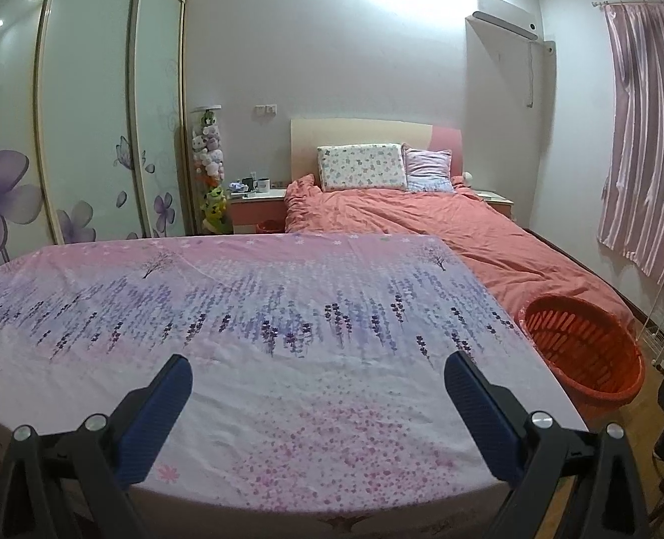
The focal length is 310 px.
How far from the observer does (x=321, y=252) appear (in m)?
0.608

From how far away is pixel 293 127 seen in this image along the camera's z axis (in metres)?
2.214

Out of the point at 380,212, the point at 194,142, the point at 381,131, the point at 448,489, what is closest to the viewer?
the point at 448,489

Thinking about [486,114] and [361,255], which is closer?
[361,255]

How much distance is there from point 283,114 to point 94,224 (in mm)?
1680

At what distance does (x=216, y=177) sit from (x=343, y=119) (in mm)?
1100

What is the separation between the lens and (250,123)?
2.207 m

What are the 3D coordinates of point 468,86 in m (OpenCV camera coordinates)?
(1.259, -1.663, 2.235)

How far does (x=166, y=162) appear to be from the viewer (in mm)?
1865

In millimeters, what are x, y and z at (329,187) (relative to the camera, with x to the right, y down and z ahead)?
(-17, -592, 2163)

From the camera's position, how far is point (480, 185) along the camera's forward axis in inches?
104.92

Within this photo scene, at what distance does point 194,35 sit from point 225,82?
1.821 ft

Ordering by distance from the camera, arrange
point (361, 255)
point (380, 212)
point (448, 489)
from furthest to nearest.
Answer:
point (380, 212)
point (361, 255)
point (448, 489)

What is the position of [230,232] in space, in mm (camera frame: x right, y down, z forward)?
(-811, -300, 2353)

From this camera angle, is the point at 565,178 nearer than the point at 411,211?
No

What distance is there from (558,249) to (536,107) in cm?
149.9

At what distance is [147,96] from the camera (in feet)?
4.687

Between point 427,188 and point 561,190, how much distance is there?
63.01 inches

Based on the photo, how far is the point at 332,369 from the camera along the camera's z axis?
327 mm

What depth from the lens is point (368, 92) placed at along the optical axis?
2.211 metres

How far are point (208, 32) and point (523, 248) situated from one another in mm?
2724

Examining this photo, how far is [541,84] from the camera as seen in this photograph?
222.3cm

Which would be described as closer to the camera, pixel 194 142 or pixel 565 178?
pixel 194 142
